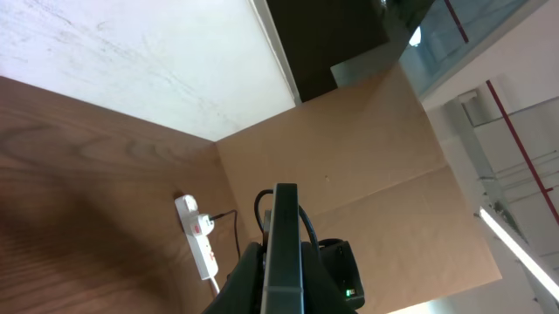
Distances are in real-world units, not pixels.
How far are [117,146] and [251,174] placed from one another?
0.59m

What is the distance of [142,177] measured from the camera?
61.0 centimetres

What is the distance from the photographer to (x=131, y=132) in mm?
632

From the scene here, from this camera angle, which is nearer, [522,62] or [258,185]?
[258,185]

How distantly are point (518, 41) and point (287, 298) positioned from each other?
2.22 meters

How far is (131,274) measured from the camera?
476 mm

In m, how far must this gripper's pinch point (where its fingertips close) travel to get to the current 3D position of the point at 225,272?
0.79

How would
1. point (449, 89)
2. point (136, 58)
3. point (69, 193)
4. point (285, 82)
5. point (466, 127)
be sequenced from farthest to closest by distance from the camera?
point (466, 127) → point (449, 89) → point (285, 82) → point (136, 58) → point (69, 193)

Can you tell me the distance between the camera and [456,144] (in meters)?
3.04

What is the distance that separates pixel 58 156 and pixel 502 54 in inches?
94.28

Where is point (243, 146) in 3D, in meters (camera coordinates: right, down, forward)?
(-0.152, -0.044, 1.125)

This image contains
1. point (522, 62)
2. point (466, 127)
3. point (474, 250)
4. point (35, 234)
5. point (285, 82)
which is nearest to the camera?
point (35, 234)

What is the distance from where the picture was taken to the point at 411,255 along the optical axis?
0.96 metres

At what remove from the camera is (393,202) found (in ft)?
3.25

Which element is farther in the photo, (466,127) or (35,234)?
(466,127)

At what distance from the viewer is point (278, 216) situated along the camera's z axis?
0.306ft

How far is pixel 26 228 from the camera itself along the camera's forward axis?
0.35 meters

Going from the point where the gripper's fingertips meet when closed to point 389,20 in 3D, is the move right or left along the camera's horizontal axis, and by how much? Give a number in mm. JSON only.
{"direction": "right", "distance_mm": 296}

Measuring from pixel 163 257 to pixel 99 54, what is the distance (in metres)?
0.39

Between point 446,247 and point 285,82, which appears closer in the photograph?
point 285,82

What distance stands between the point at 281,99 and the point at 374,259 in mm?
641

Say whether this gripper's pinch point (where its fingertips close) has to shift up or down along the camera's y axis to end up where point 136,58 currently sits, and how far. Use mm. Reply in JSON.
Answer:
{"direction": "up", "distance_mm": 198}

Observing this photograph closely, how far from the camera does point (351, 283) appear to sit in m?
0.27

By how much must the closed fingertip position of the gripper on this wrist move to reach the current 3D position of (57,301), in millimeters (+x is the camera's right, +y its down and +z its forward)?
(-276, 144, 251)

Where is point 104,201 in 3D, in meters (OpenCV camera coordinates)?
(-0.302, 0.076, 0.480)

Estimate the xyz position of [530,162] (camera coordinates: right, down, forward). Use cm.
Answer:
(224.8, 5.0, 253.4)

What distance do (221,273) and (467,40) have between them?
110.72 inches
